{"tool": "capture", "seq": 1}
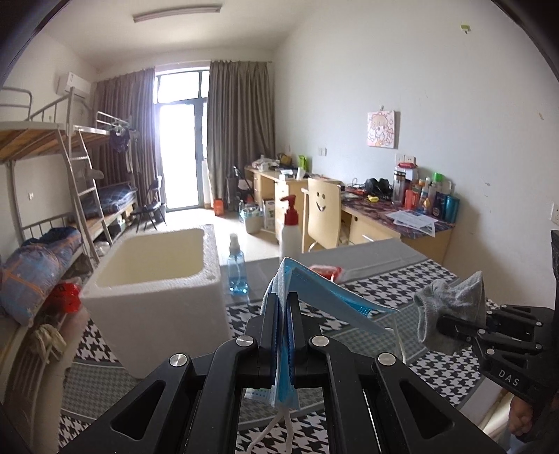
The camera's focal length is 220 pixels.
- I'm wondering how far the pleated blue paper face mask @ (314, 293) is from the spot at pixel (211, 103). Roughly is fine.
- My estimate is 384 cm.
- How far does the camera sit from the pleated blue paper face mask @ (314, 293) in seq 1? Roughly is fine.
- Around 13 cm.
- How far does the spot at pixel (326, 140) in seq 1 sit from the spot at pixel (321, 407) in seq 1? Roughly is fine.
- Close to 233 cm.
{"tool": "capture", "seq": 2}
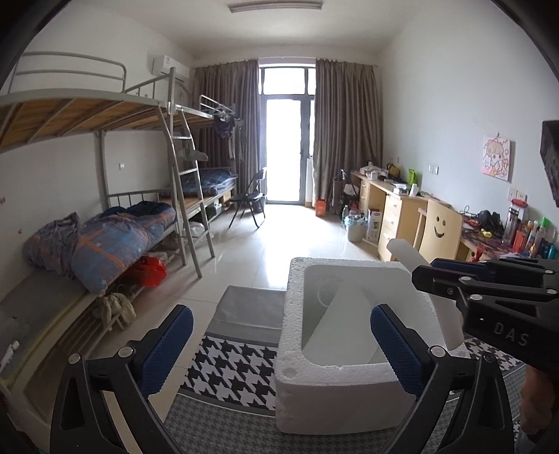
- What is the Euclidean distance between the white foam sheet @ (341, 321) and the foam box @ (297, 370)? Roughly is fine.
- About 16 cm apart.
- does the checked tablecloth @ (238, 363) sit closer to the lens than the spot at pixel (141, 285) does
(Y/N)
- Y
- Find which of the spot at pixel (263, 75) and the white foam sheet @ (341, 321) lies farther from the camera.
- The spot at pixel (263, 75) is the farther one.
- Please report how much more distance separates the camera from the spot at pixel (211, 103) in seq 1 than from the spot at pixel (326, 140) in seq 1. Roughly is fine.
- Close to 83 cm.
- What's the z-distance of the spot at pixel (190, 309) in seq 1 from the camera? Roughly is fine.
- Approximately 20 cm.
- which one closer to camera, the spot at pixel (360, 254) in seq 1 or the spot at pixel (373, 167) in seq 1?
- The spot at pixel (360, 254) in seq 1, I think.
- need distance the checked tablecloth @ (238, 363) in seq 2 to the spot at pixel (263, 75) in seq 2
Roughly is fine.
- approx 414 cm
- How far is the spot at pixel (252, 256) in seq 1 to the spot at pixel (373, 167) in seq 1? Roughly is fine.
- About 142 cm.
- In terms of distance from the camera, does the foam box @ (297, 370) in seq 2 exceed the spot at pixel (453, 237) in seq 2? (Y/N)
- N
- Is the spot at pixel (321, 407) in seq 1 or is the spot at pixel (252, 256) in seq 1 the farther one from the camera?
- the spot at pixel (252, 256) in seq 1
